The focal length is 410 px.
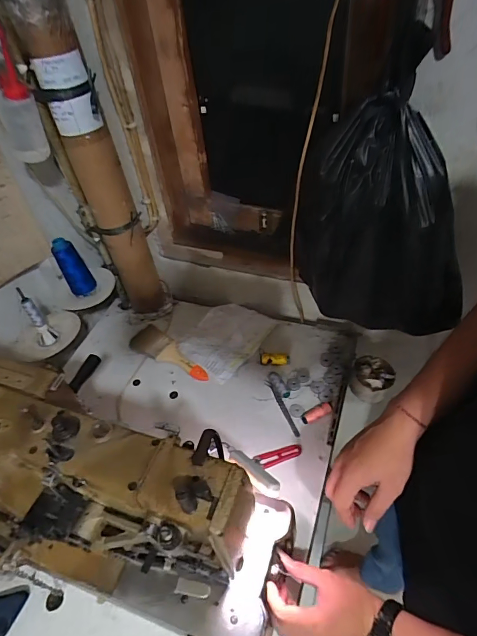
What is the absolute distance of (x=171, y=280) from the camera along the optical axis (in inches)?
38.89

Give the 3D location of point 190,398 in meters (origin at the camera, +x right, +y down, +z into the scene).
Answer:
(-0.094, 0.158, 0.805)

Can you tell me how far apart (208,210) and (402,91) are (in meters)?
0.48

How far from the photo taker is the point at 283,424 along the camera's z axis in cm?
74.3

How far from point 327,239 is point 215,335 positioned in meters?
0.35

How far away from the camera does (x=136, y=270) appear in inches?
33.80

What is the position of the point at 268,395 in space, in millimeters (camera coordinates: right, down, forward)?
(57, 150, 791)

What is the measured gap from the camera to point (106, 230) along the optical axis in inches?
31.76

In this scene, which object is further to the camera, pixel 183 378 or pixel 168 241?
pixel 168 241

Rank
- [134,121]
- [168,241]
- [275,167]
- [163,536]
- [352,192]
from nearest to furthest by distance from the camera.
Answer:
[163,536], [352,192], [134,121], [168,241], [275,167]

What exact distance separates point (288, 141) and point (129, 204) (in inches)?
21.46

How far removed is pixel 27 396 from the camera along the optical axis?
0.44 metres

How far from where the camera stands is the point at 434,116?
585 millimetres

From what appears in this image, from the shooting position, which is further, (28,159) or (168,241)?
(168,241)

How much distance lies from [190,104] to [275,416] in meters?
0.62

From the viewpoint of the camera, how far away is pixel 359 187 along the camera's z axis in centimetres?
57.2

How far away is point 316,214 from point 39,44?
455 mm

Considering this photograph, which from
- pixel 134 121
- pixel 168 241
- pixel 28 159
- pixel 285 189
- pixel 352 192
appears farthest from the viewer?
pixel 285 189

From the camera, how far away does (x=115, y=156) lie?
70.9cm

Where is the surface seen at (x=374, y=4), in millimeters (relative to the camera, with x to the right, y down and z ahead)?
(212, -489, 639)

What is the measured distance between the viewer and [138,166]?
78.5cm

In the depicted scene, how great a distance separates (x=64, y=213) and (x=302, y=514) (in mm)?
700
